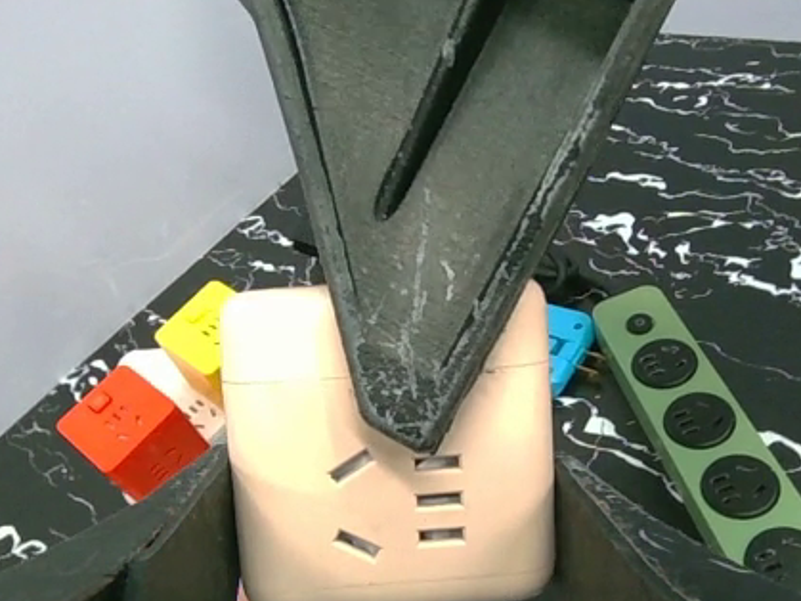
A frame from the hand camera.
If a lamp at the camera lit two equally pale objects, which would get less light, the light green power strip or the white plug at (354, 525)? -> the light green power strip
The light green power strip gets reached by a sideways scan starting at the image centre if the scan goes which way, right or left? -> right
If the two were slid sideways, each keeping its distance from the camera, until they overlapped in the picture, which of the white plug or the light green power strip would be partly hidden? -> the light green power strip
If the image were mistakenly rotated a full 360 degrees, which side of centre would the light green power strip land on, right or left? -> right
